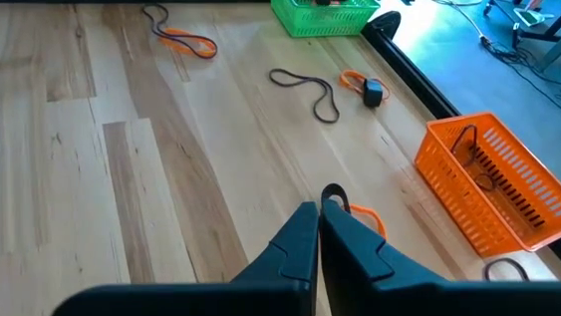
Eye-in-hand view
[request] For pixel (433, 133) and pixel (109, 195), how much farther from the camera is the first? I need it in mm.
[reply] 54 mm
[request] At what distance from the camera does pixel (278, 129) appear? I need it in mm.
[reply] 368 mm
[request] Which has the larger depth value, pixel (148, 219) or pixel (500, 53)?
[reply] pixel (500, 53)
